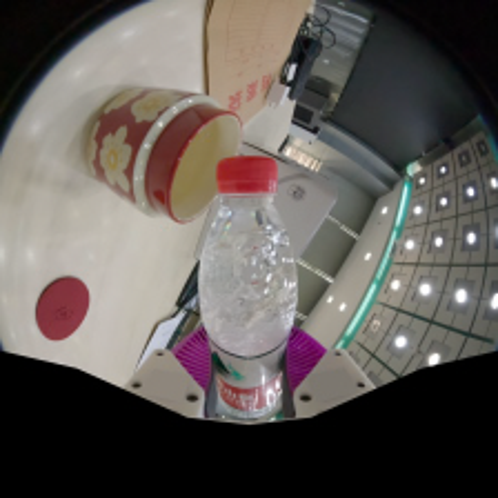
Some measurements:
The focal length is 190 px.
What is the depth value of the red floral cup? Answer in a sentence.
The estimated depth of the red floral cup from the camera is 7.7 centimetres.
